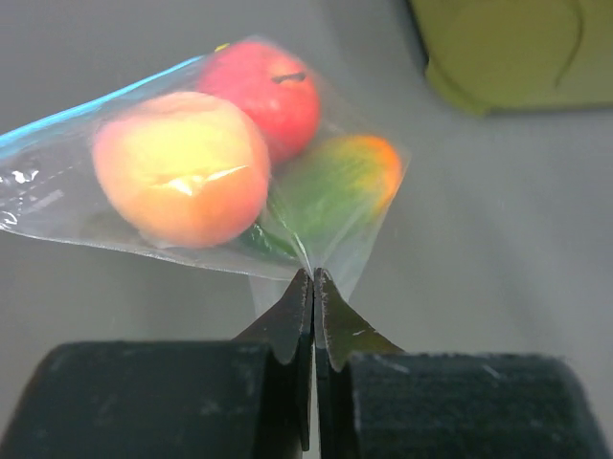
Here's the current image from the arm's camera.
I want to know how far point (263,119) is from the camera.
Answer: ~20.3 centimetres
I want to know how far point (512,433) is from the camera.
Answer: ~2.9 centimetres
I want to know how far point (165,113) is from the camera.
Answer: ~17.3 centimetres
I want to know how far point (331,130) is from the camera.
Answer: ~30.2 centimetres
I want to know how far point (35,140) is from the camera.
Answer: ~22.6 centimetres
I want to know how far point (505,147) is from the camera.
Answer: ~34.9 centimetres
